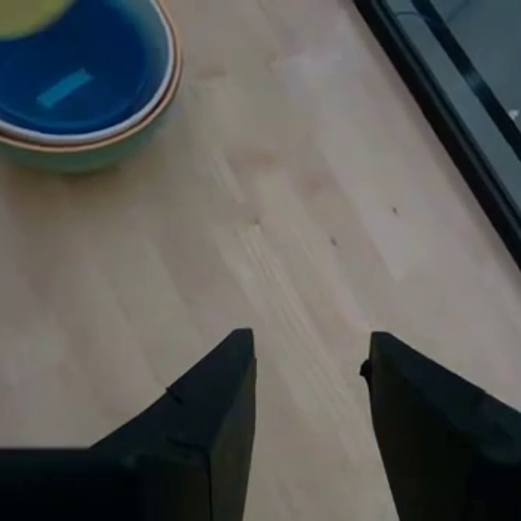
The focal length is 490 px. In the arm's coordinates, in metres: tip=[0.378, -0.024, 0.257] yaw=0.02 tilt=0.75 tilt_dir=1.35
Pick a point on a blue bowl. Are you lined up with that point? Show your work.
Blue bowl: pixel (61, 66)
Where the gripper would land if it went straight down: (191, 422)
Error right in the picture ≈ -0.119 m
Error up in the picture ≈ 0.262 m
Picture right, in the arm's axes = (cos(yaw), sin(yaw)) = (cos(0.02), sin(0.02)) = (1.000, 0.020)
Picture up, in the arm's axes = (-sin(yaw), cos(yaw)) = (-0.020, 1.000)
Move = error right × picture right + error up × picture up = -0.119 × (1.000, 0.020) + 0.262 × (-0.020, 1.000) = (-0.124, 0.260) m
Target = tip + move = (0.378, -0.024) + (-0.124, 0.260) = (0.254, 0.236) m
Distance to move = √((-0.124)² + 0.260²) = 0.288 m
Lined up (within 0.02 m)? 0.288 ≥ 0.02, so no
